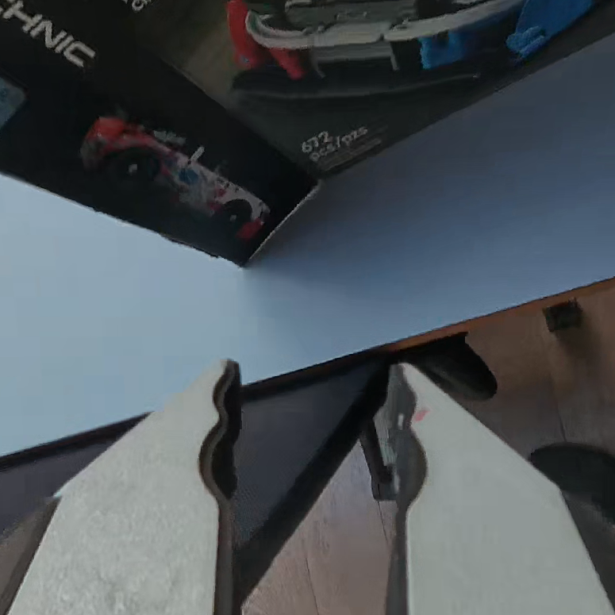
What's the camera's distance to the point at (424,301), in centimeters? 35 cm.
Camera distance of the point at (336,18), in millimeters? 266 mm.
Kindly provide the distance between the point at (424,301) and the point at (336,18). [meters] 0.14 m.
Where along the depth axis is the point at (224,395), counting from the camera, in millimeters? 119 mm.
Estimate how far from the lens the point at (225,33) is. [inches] 10 in.
